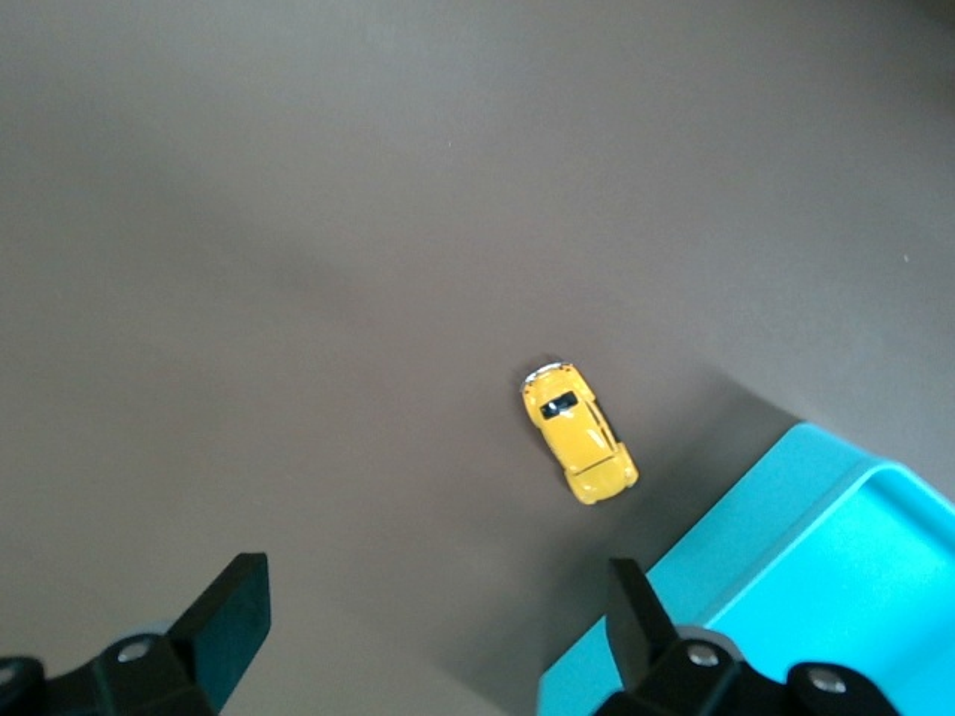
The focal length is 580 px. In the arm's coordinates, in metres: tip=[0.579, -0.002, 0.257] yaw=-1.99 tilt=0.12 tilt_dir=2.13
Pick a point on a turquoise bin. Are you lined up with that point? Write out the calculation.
Turquoise bin: at (821, 560)
Where the gripper would land: (487, 364)
Offset right in the image ≈ 0.252 m
Offset up in the image ≈ -0.150 m
Image right, in the arm's axes = (cos(yaw), sin(yaw)) = (cos(-1.99), sin(-1.99)) = (-0.407, -0.913)
Image up, in the arm's axes = (-sin(yaw), cos(yaw)) = (0.913, -0.407)
Move = offset right · image right + offset up · image up = 0.252 · (-0.407, -0.913) + (-0.150) · (0.913, -0.407) = (-0.240, -0.169) m
Goal = tip + move = (0.579, -0.002) + (-0.240, -0.169) = (0.339, -0.171) m
Distance to move = √((-0.240)² + (-0.169)²) = 0.294 m
Lined up (within 0.02 m)? 0.294 ≥ 0.02, so no
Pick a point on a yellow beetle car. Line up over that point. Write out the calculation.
Yellow beetle car: at (561, 403)
Where the gripper would land: (487, 364)
Offset right in the image ≈ 0.051 m
Offset up in the image ≈ -0.020 m
Image right, in the arm's axes = (cos(yaw), sin(yaw)) = (cos(-1.99), sin(-1.99)) = (-0.407, -0.913)
Image up, in the arm's axes = (-sin(yaw), cos(yaw)) = (0.913, -0.407)
Move = offset right · image right + offset up · image up = 0.051 · (-0.407, -0.913) + (-0.020) · (0.913, -0.407) = (-0.039, -0.038) m
Goal = tip + move = (0.579, -0.002) + (-0.039, -0.038) = (0.540, -0.040) m
Distance to move = √((-0.039)² + (-0.038)²) = 0.054 m
Lined up to begin with (within 0.02 m)? 0.054 ≥ 0.02, so no
